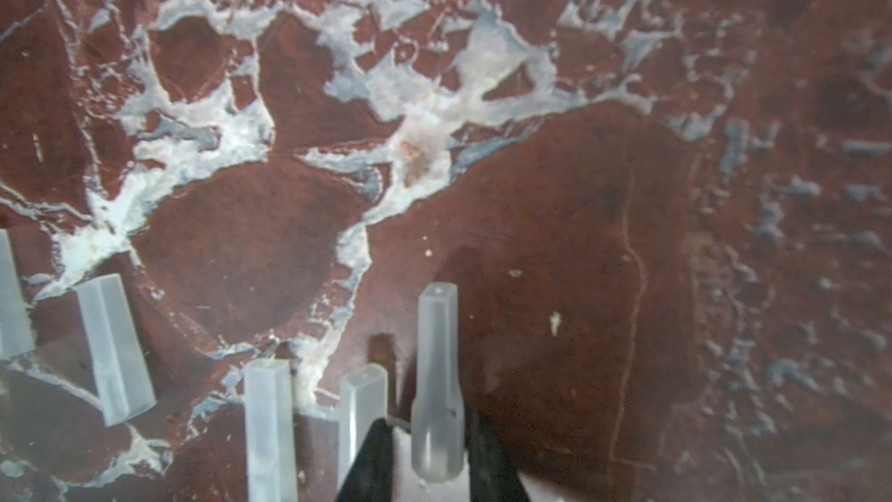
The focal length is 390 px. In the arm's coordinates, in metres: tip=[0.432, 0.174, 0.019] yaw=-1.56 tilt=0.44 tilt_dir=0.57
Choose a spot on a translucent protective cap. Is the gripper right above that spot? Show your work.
Translucent protective cap: at (438, 355)
Where the gripper would land: (429, 438)
Error right in the image ≈ 0.003 m
Error up in the image ≈ 0.022 m
Image right, in the arm's axes = (cos(yaw), sin(yaw)) = (cos(-1.56), sin(-1.56)) = (0.011, -1.000)
Image up, in the arm's axes = (-sin(yaw), cos(yaw)) = (1.000, 0.011)
Move = error right × image right + error up × image up = 0.003 × (0.011, -1.000) + 0.022 × (1.000, 0.011) = (0.022, -0.003) m
New position = tip + move = (0.432, 0.174) + (0.022, -0.003) = (0.454, 0.171) m
Distance to move = √(0.022² + (-0.003)²) = 0.022 m
Lined up (within 0.02 m)? 0.022 ≥ 0.02, so no
